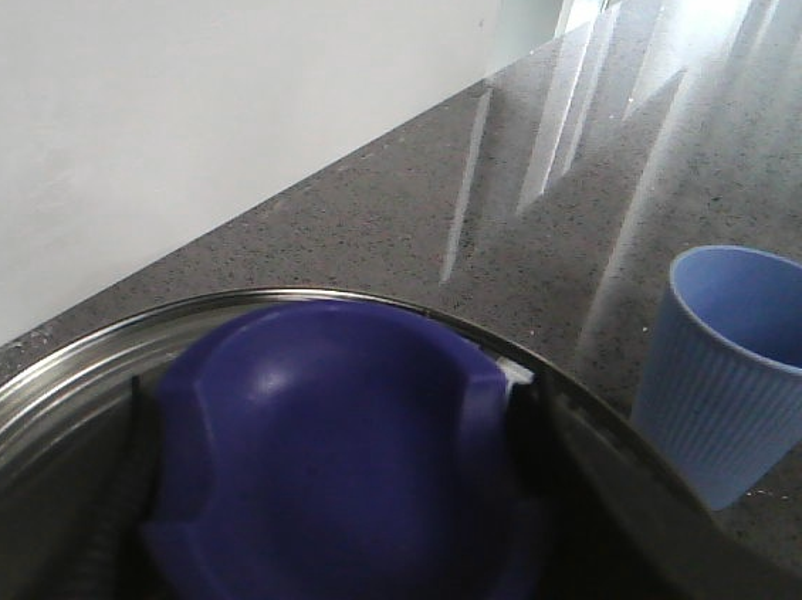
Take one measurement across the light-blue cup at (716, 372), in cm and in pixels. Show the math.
Physical size ≈ 12.5 cm
Endpoints: (716, 246), (716, 508)
Size in the image = 508 − 246 = 262 px
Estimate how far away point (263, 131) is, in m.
0.464
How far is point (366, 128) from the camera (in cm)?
57.5
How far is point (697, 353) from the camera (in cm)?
28.8
